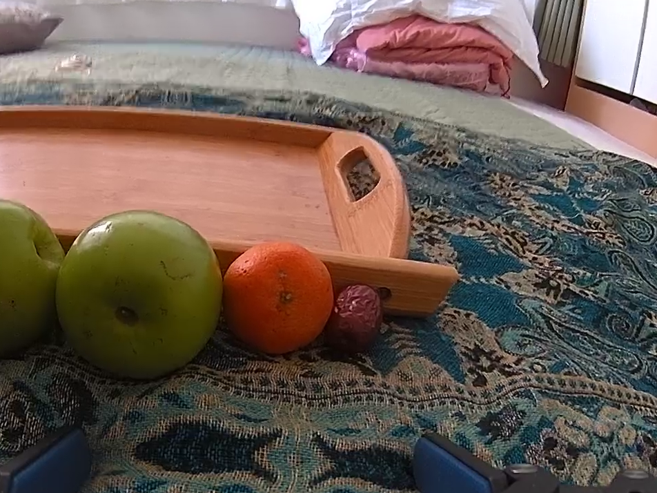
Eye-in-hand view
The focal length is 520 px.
Tell me the width of the green apple located at (140, 280) in the real world. Answer in a sentence.
Answer: A grasp on the green apple located at (140, 280) requires a jaw opening of about 54 mm.
For the pink blanket located at (462, 56) and the wooden tray located at (243, 180), whose distance to the camera is larger? Answer in a sentence.
Answer: Of the pink blanket located at (462, 56) and the wooden tray located at (243, 180), the one farther from the camera is the pink blanket.
